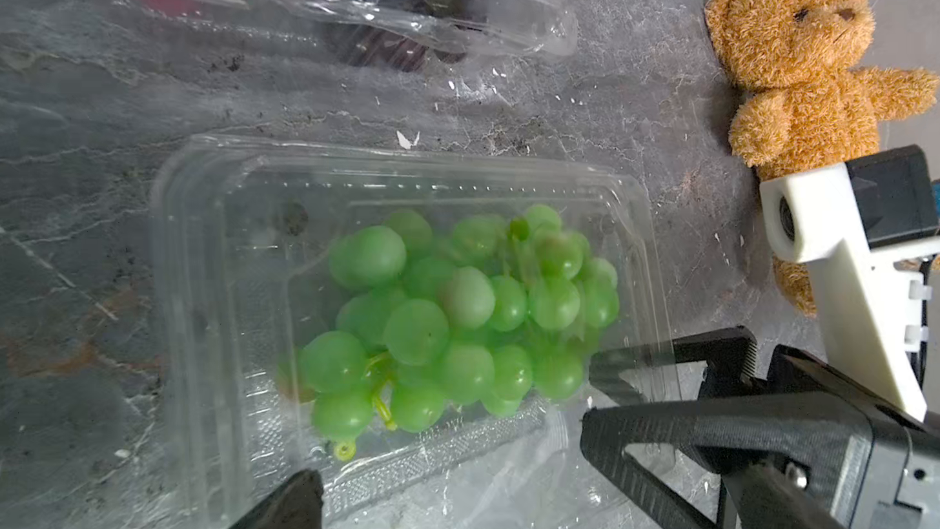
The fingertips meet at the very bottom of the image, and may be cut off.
In the left-right direction, the tan plush teddy bear at pixel (791,23) is displaced from the claw by 221 millimeters to the right.
Along where the gripper points, the separation between its tips and the tan plush teddy bear at pixel (791,23) is 354 millimeters.
As shown by the wrist cam, the gripper reaches the tan plush teddy bear at pixel (791,23) in aim by moving up.
